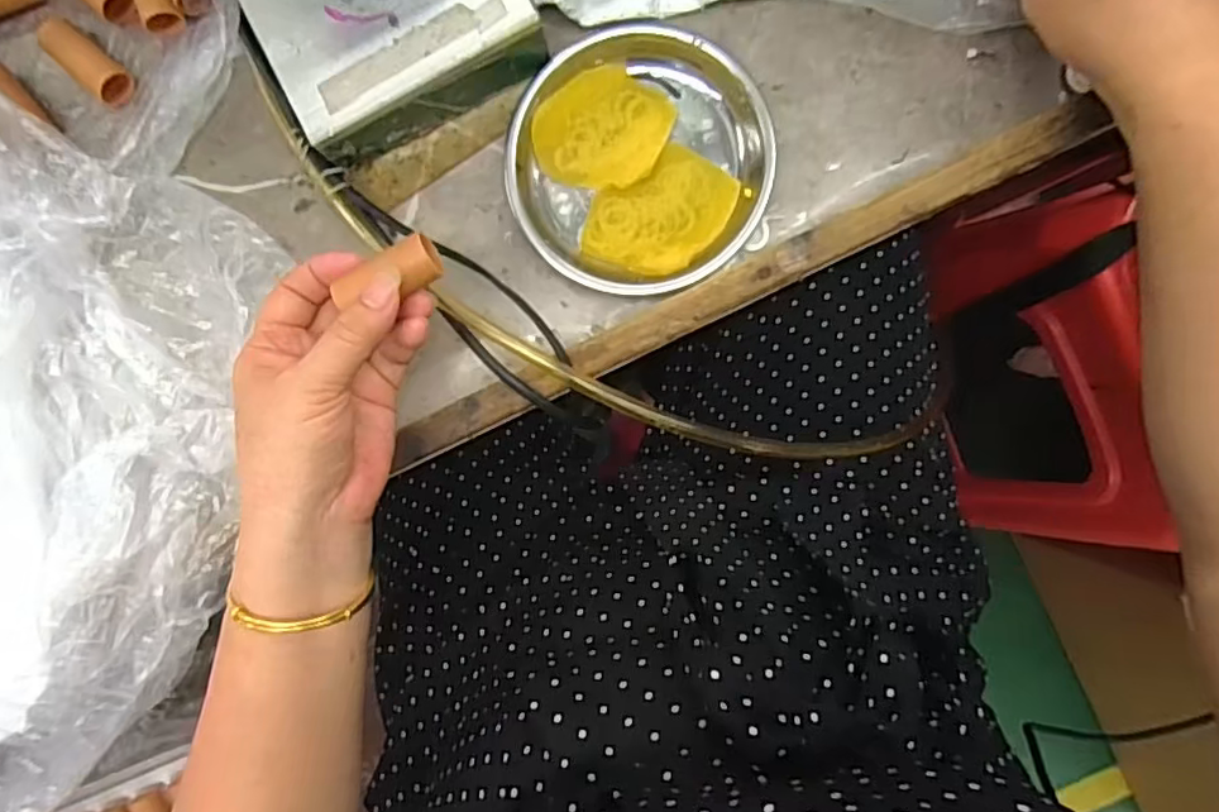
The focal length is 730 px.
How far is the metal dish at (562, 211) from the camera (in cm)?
37.5
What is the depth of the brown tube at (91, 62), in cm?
38.8
